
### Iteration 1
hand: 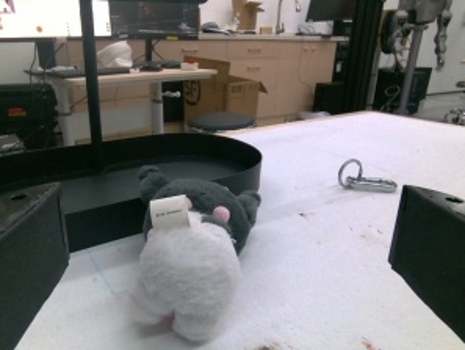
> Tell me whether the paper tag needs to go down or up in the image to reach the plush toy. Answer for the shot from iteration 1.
down

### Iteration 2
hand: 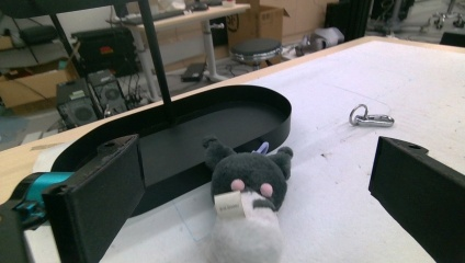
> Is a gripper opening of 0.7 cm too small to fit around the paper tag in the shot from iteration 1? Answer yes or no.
yes
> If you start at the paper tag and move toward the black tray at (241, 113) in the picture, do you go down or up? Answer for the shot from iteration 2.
up
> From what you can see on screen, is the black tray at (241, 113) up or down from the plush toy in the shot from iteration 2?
up
